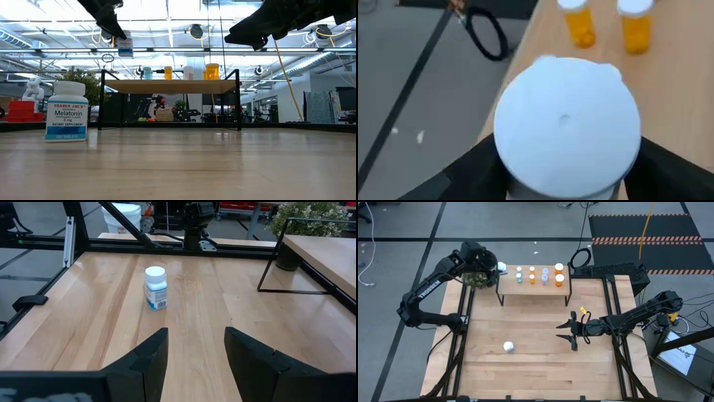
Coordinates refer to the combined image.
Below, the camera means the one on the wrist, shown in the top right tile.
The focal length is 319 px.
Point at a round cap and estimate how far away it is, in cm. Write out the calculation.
Position in the image: (568, 131)
Edge pixels: (495, 117), (639, 138)
Size in pixels = sqrt((639 - 495)**2 + (138 - 117)**2) = 146 px
Real size ~ 3.8 cm
Distance = focal length * real size / size in pixels = 319 * 3.8 / 146 = 8.3 cm
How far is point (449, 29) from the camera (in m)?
1.82
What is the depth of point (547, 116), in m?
0.08
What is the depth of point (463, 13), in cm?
180.9
